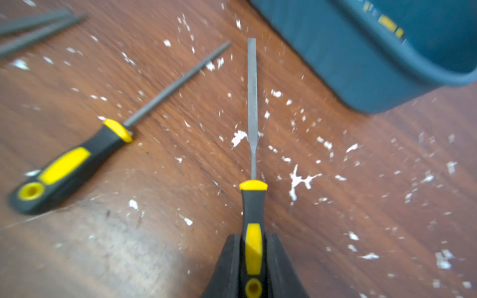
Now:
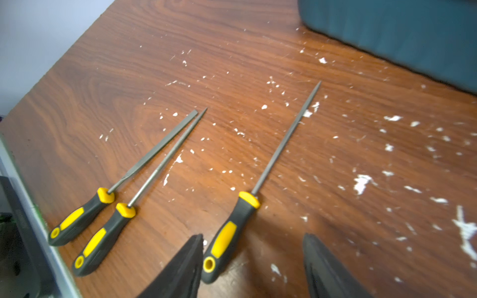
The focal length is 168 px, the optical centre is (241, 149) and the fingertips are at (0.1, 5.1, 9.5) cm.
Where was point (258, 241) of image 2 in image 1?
[120, 176]
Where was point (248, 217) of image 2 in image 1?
[111, 149]
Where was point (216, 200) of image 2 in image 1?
[72, 126]
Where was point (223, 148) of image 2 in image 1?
[101, 70]
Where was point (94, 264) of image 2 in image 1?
out of view
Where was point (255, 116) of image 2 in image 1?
[154, 49]
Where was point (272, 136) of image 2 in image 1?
[168, 76]
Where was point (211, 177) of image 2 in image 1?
[72, 99]
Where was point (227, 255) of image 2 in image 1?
[69, 185]
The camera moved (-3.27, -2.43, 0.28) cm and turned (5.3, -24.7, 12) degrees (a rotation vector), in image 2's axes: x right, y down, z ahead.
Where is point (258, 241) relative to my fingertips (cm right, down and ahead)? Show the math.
In image 1: (120, 176)
Lens distortion: small
With the camera's turn undone = (120, 176) rotated by (-5.3, 24.7, -12) degrees = (214, 201)
Shift in x = 214 - 258 = -44 px
Pixels from centre = 214 - 241 = -27 px
Depth = (focal length * move right - pixels from centre * move ahead) / shift = (168 * (-3.27) - (-27) * 0.28) / (-44) = (-549.36 - (-7.56)) / (-44) = -541.8 / (-44) = 12.3 cm
Right of the camera ≈ 1.2 cm
Down from the camera ≈ 6.3 cm
Offset = (right, down, depth) - fingertips = (1.2, 6.3, 12.3) - (0.1, 5.1, 9.5) = (1.1, 1.2, 2.8) cm
Would closing now pinch that exact spot? no
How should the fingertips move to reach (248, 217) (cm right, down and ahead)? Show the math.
In image 1: (111, 149)
Lens distortion: small
With the camera's turn undone = (111, 149) rotated by (-5.3, 24.7, -12) degrees = (205, 179)
Shift in x = 205 - 248 = -43 px
Pixels from centre = 205 - 241 = -36 px
Depth = (focal length * move right - pixels from centre * move ahead) / shift = (168 * (-3.27) - (-36) * 0.28) / (-43) = (-549.36 - (-10.08)) / (-43) = -539.28 / (-43) = 12.5 cm
Right of the camera ≈ 0.5 cm
Down from the camera ≈ 4.8 cm
Offset = (right, down, depth) - fingertips = (0.5, 4.8, 12.5) - (0.1, 5.1, 9.5) = (0.4, -0.3, 3.0) cm
Would closing now pinch that exact spot? no
